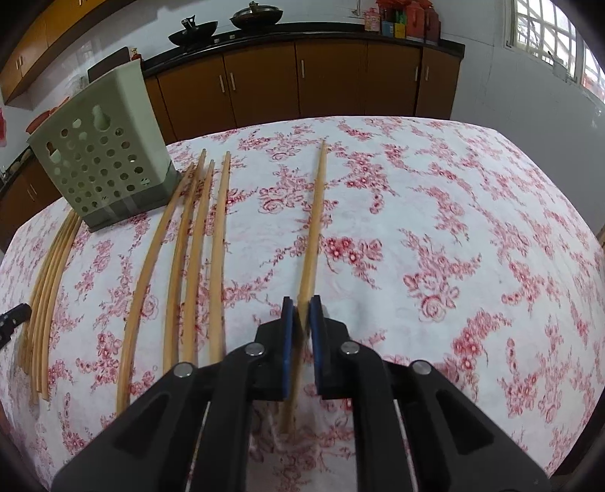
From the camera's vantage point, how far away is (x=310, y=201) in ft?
0.605

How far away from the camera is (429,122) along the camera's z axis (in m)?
0.309

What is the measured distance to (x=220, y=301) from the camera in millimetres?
131

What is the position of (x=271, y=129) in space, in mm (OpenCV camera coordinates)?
(-40, -151, 275)

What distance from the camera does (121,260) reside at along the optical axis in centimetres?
15.6

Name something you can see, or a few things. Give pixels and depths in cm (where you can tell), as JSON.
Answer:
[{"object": "flowered tablecloth", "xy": [454, 235], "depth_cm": 15.5}, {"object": "pale green perforated holder", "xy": [101, 159]}]

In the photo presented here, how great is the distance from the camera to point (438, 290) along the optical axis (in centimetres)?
12.8

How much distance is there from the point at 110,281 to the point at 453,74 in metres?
1.913

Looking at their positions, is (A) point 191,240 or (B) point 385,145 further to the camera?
(B) point 385,145

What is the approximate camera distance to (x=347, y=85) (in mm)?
1093

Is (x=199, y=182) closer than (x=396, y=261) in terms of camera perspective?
No

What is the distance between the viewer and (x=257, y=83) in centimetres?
100.3

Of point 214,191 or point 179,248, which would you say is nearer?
point 179,248

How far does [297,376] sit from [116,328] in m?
0.131

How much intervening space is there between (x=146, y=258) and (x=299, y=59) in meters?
1.263

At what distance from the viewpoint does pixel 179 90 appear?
91.0 centimetres

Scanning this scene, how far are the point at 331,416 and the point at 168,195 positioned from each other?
221 millimetres

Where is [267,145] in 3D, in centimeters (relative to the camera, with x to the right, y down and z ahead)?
(-4.1, -11.6, 25.0)
